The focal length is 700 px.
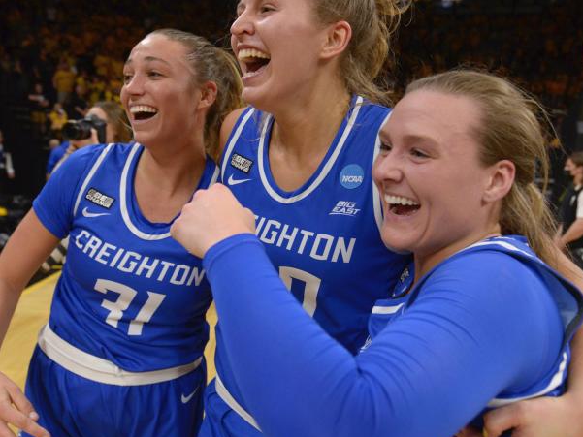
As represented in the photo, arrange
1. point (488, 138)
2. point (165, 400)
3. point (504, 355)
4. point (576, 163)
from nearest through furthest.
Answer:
1. point (504, 355)
2. point (488, 138)
3. point (165, 400)
4. point (576, 163)

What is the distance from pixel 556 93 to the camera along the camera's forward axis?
19.4 metres

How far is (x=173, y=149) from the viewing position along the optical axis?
1.83 meters

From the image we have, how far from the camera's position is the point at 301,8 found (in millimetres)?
1482

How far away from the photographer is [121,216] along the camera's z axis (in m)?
1.73

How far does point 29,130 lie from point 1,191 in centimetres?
299

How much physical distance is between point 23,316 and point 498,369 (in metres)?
5.70

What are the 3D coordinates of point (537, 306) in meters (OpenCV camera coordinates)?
(0.31, 0.11, 0.89)

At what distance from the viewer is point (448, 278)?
0.88 metres

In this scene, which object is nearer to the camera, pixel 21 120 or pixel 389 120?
pixel 389 120

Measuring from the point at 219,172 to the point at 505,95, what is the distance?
0.87 metres

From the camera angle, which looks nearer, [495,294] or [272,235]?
[495,294]

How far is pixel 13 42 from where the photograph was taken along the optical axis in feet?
54.5

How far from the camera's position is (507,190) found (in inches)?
41.9

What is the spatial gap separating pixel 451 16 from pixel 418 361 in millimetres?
23598

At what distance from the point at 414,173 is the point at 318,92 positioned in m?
0.60

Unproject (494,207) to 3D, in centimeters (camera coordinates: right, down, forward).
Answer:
(32, -2, 110)

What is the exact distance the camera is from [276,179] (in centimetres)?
153

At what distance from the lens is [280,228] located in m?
1.44

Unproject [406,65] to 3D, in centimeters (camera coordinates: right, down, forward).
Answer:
(312, -415, 1893)

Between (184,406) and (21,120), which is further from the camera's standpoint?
(21,120)

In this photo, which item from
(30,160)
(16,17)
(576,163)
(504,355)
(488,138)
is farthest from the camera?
(16,17)

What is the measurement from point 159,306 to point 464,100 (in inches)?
37.9
